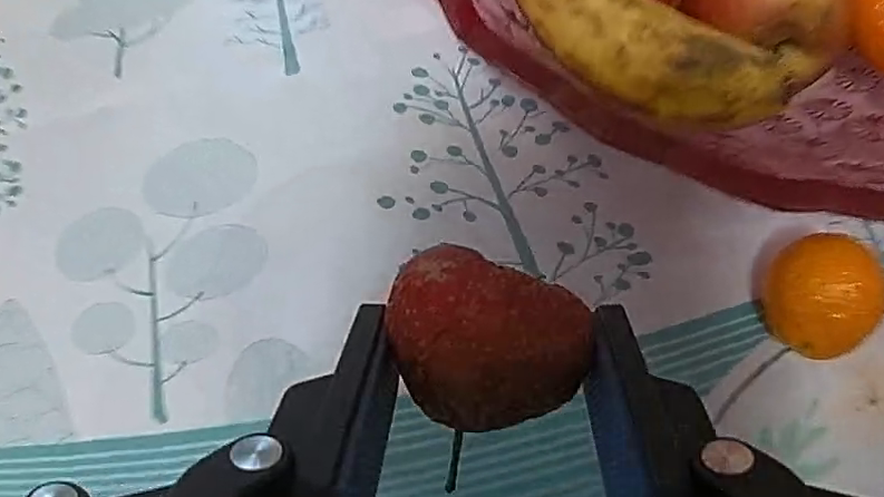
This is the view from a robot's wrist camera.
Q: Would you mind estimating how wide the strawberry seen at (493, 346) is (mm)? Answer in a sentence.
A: The span of the strawberry seen at (493, 346) from edge to edge is 33 millimetres.
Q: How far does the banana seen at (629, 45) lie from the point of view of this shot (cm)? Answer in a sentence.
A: The distance from the camera to the banana seen at (629, 45) is 18.5 centimetres.
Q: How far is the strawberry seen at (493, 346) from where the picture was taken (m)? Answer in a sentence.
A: The camera is separated from the strawberry seen at (493, 346) by 0.099 metres.
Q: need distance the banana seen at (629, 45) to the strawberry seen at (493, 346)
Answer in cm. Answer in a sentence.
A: A string stretched from the banana seen at (629, 45) to the strawberry seen at (493, 346) would measure 11.1 centimetres.
